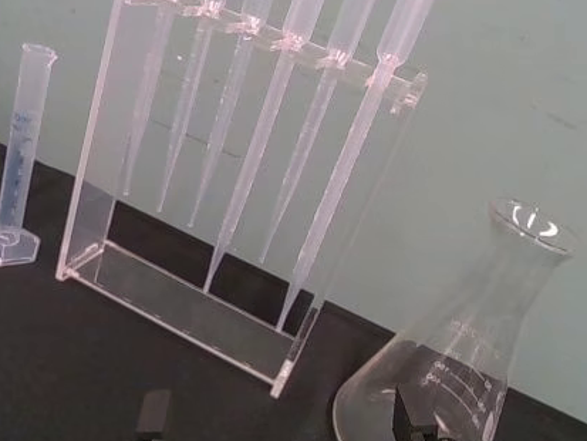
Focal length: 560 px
Let me know the depth of the surface at (80,278).
A. 0.702 meters
B. 0.235 meters
C. 0.487 meters
D. 0.338 meters
D.
Who is nearer to the camera, the surface at (128,410) or the surface at (404,185)?
A. the surface at (404,185)
B. the surface at (128,410)
B.
What distance separates the surface at (128,410) from the surface at (80,278)?
A. 0.010 meters
B. 0.021 meters
C. 0.046 meters
D. 0.100 meters
D.
Tell which is farther away: the surface at (276,142) or the surface at (130,340).
A. the surface at (276,142)
B. the surface at (130,340)
A.
